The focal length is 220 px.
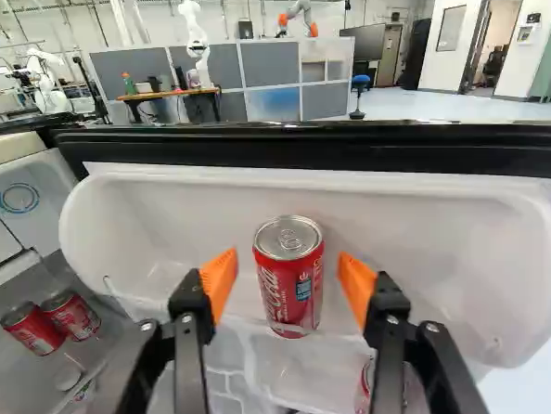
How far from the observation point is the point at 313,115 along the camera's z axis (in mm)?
3754

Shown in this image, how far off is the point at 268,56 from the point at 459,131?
12.166 feet

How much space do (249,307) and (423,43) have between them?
31.617 ft

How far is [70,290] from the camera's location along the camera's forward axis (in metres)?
0.45

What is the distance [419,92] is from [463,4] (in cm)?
224.9

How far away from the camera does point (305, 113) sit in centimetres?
373.4

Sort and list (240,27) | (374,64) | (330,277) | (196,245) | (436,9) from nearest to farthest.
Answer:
1. (330,277)
2. (196,245)
3. (240,27)
4. (436,9)
5. (374,64)

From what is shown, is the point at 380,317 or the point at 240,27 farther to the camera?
the point at 240,27

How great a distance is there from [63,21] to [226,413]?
28.791ft

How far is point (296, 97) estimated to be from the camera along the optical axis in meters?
3.58

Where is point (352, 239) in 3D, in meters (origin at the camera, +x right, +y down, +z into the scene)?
(0.070, 0.029, 0.191)

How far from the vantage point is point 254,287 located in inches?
9.58

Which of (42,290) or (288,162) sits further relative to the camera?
(42,290)

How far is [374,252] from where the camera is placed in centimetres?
19.0

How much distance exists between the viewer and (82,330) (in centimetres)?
44.9

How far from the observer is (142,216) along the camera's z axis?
0.26 m

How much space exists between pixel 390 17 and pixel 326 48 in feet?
20.36

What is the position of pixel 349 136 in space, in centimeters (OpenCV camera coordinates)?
(4.9, -4.6, 14.4)

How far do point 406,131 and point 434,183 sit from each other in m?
0.04

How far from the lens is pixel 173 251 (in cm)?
27.7

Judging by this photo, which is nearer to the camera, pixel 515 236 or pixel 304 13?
pixel 515 236

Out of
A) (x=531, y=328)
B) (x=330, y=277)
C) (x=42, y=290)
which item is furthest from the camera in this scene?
(x=42, y=290)

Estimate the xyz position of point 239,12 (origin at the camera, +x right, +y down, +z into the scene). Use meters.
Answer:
(-1.054, -5.887, 6.989)
